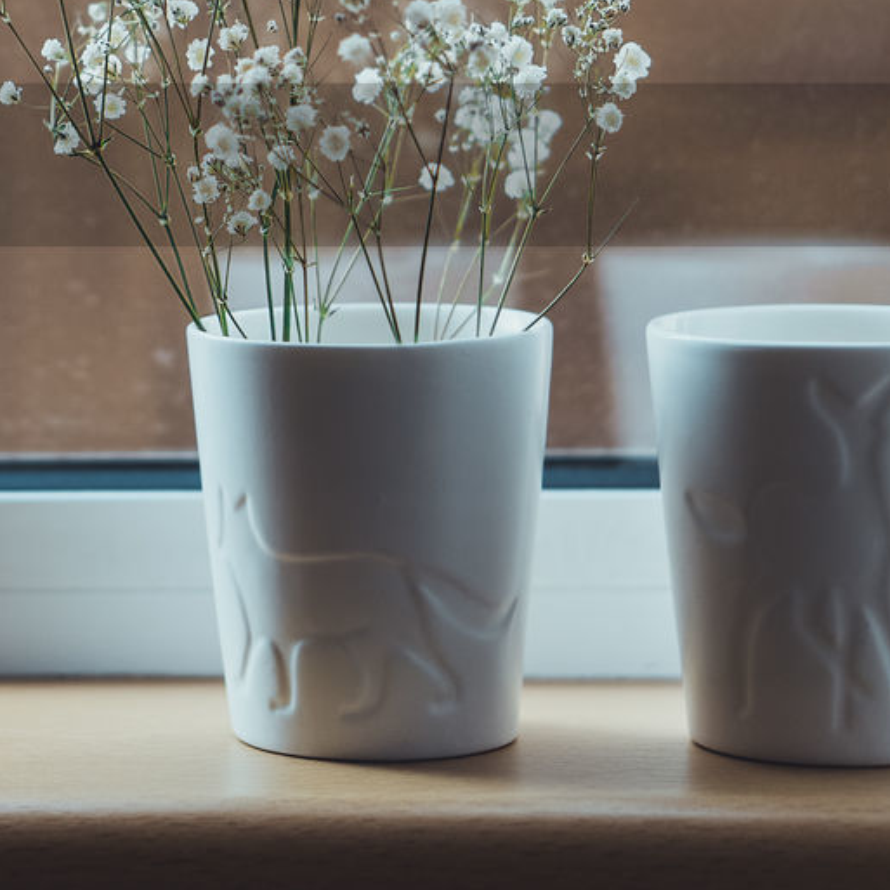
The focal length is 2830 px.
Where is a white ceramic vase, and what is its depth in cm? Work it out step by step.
Location: (372, 531)
Edges: (363, 304), (377, 759)
Span in the image = sqrt((377 - 363)^2 + (759 - 304)^2) = 455 px
Actual span ≈ 9.5 cm
Distance from the camera = focal length * actual span / span in the image = 2830 * 9.5 / 455 = 59.1 cm
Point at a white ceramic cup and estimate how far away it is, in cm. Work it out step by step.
Location: (833, 523)
Edges: (830, 304), (844, 762)
Span in the image = sqrt((844 - 830)^2 + (762 - 304)^2) = 458 px
Actual span ≈ 9.5 cm
Distance from the camera = focal length * actual span / span in the image = 2830 * 9.5 / 458 = 58.7 cm
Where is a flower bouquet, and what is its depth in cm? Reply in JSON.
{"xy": [290, 176], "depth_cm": 60.3}
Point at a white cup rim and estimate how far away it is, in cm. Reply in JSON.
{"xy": [830, 325], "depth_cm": 62.7}
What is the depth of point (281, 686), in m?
0.598
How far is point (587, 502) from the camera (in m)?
0.663
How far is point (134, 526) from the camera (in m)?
0.668
